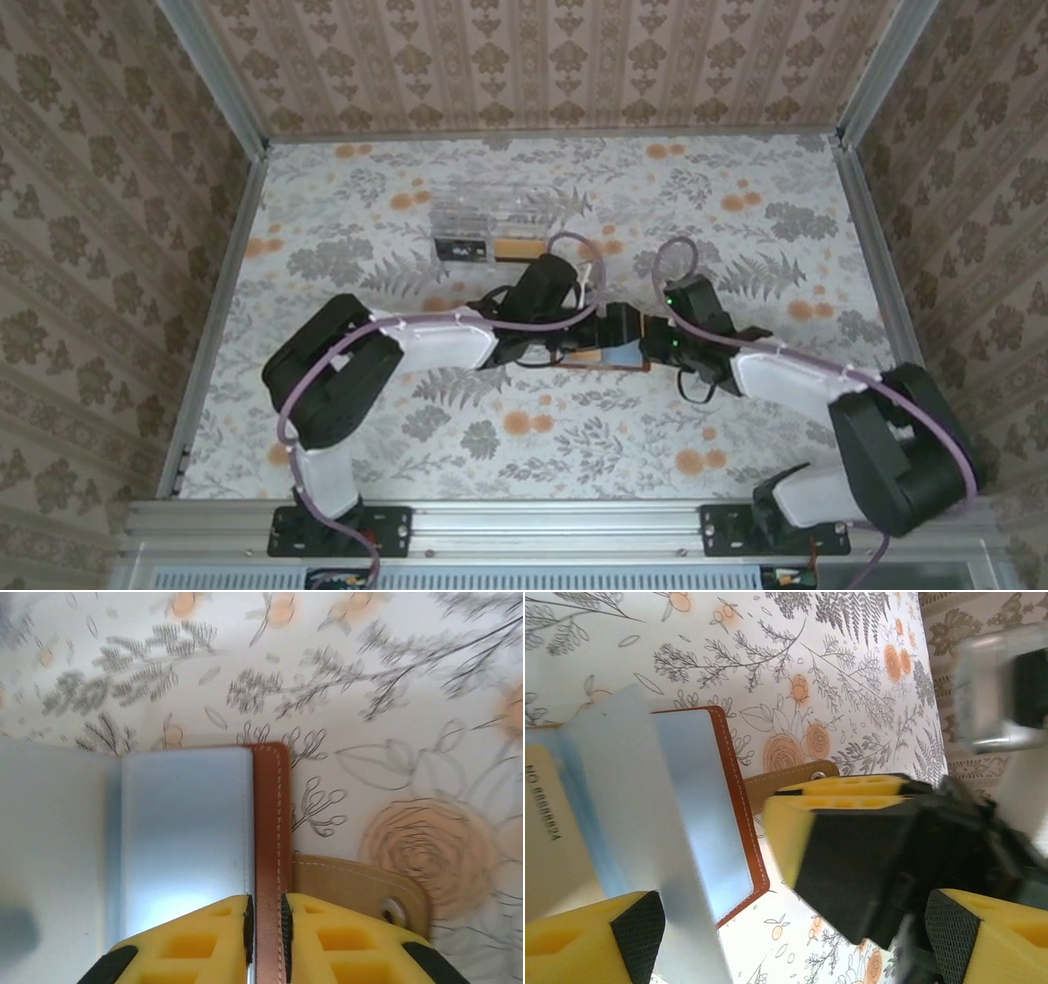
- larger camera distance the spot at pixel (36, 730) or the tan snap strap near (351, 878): the spot at pixel (36, 730)
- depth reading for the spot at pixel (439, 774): 0.101 m
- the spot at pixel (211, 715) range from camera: 0.132 m
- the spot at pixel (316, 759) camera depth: 0.115 m
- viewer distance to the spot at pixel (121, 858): 0.128 m
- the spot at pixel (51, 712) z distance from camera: 0.168 m
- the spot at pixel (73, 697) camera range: 0.163 m
